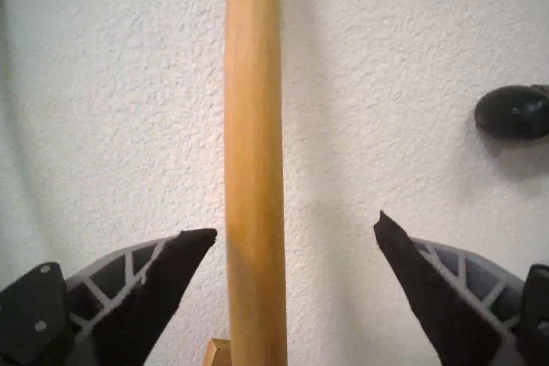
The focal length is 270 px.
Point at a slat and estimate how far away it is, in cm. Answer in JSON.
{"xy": [254, 123], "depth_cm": 12.2}
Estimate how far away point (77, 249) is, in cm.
20.6
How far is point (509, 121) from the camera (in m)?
0.140
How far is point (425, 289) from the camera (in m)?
0.076
